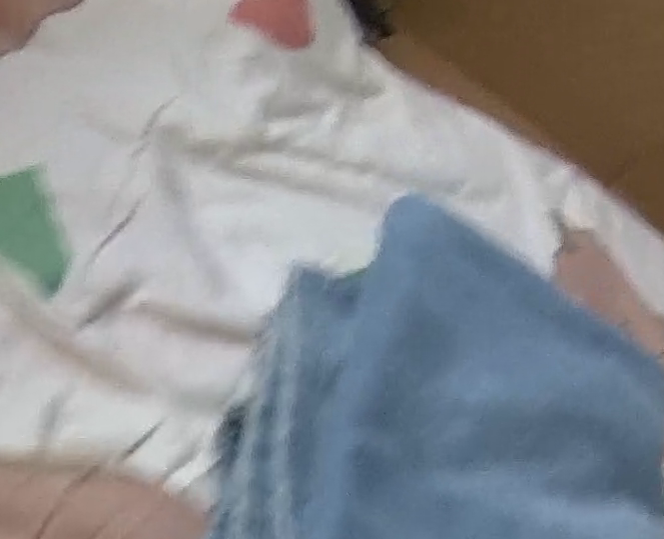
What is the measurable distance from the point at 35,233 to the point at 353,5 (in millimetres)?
414

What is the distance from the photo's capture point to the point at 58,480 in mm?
266

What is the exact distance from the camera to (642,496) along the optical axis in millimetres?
340

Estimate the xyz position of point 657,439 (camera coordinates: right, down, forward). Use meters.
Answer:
(0.178, 0.081, 0.366)

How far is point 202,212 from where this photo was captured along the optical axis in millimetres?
400

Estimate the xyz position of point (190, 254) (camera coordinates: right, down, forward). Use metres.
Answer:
(-0.070, -0.008, 0.370)

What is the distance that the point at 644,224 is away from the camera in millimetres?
665

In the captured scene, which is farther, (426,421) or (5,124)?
(5,124)

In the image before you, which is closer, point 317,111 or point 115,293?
point 115,293

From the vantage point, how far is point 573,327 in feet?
1.187

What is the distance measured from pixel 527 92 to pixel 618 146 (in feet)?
0.342

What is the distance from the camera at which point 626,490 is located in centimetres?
33.4

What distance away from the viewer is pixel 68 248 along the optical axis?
0.331 m

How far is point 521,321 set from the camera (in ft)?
1.130

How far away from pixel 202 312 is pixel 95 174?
0.095 meters

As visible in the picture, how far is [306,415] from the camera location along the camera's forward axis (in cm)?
27.5

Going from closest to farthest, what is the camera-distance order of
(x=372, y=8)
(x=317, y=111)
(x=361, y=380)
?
(x=361, y=380)
(x=317, y=111)
(x=372, y=8)

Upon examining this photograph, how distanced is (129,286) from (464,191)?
28.3 centimetres

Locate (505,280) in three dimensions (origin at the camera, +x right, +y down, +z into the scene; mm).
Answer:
(82, 3, 348)

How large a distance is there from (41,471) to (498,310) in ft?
0.695

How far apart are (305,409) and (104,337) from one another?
101mm

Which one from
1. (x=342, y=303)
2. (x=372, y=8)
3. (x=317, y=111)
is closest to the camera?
(x=342, y=303)

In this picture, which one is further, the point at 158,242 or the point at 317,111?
the point at 317,111
